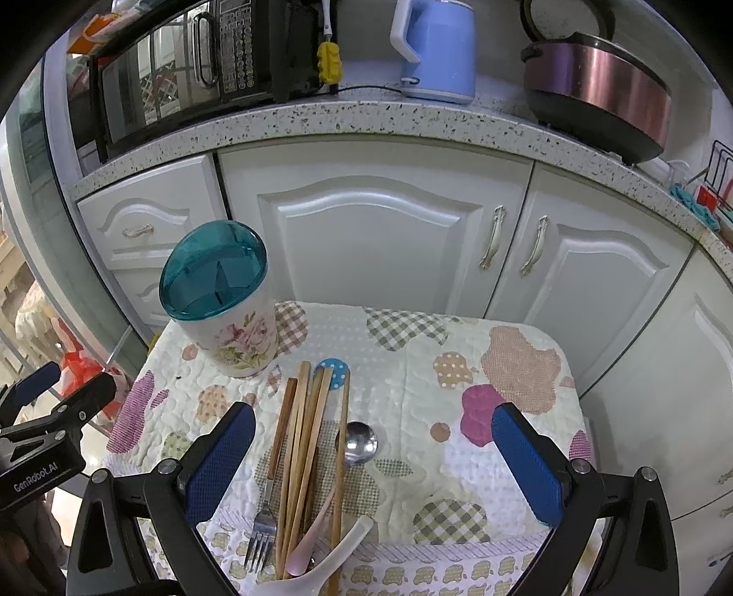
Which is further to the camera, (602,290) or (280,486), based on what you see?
(602,290)

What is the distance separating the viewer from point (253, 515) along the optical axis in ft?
0.657

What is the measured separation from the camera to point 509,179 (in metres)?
0.299

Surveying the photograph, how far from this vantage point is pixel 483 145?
10.18 inches

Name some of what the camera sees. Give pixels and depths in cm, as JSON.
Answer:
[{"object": "chopsticks", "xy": [304, 451], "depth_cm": 24.5}]

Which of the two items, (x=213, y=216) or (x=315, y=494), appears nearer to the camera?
(x=315, y=494)

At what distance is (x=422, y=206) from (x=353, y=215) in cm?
9.7

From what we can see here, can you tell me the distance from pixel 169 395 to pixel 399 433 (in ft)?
0.912

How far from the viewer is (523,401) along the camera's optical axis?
11.15 inches

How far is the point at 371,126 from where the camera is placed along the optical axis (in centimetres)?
26.2

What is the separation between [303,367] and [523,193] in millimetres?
360

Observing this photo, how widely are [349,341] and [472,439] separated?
0.180 meters

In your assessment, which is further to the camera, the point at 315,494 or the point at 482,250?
the point at 482,250

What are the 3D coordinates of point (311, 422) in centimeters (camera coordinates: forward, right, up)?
(26.6, -5.8, -9.7)

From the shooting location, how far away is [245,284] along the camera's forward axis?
11.27 inches

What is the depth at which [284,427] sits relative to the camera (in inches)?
10.28

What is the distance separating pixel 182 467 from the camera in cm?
6.3

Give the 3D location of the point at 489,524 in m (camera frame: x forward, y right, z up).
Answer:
(0.196, 0.111, -0.183)
